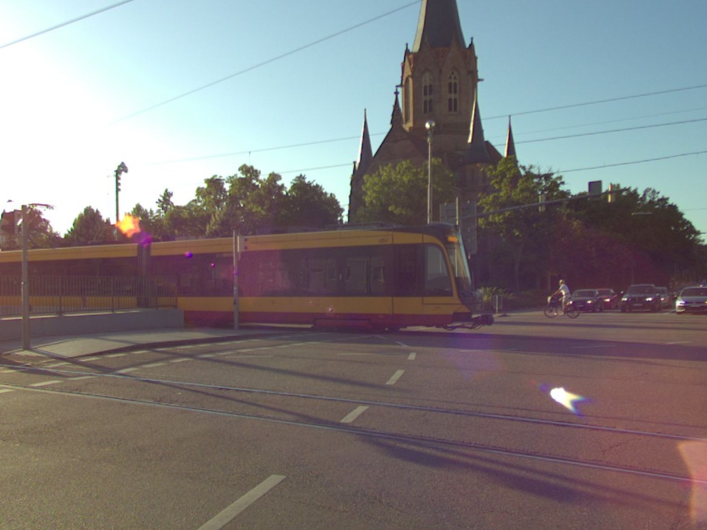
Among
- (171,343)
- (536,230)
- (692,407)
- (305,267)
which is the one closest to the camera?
(692,407)

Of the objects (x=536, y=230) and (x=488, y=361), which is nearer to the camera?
(x=488, y=361)

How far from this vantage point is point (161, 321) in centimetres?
2129

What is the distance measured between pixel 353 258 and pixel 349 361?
339 inches

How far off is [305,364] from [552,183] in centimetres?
4576

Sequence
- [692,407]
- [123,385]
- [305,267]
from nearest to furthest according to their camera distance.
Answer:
[692,407], [123,385], [305,267]

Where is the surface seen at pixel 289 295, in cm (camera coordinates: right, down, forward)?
(-216, 101, 2133)

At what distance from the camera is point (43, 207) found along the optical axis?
29046mm

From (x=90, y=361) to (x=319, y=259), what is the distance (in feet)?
32.4

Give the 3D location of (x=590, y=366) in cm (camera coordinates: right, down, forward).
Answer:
(396, 167, 1123)

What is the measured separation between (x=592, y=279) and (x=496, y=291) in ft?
217

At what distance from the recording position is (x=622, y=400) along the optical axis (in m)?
8.00

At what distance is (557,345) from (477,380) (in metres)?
7.08

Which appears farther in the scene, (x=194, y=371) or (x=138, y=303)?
(x=138, y=303)

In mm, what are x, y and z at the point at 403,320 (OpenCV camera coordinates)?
(1475, 1657, 19568)

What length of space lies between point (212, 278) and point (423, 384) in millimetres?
14912

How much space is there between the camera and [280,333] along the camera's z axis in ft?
66.4

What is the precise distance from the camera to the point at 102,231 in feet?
163

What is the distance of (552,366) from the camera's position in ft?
37.4

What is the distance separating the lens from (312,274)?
832 inches

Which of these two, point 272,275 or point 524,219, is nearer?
point 272,275

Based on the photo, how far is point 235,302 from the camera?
2251cm

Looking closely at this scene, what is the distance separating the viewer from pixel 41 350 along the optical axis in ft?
46.1
